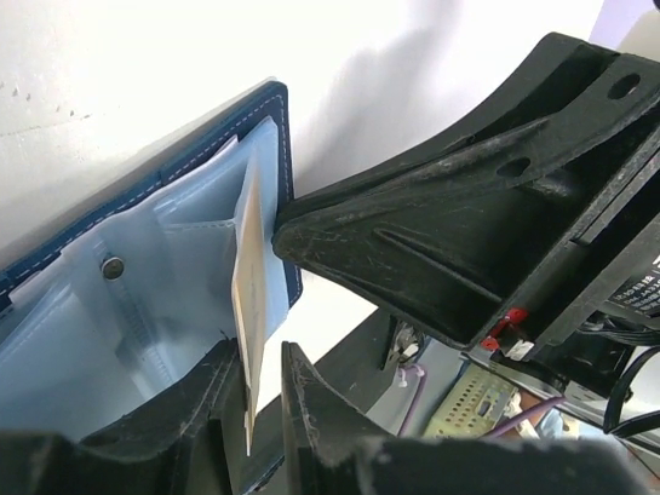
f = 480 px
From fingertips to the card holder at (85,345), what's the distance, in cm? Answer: About 5.2cm straight-line.
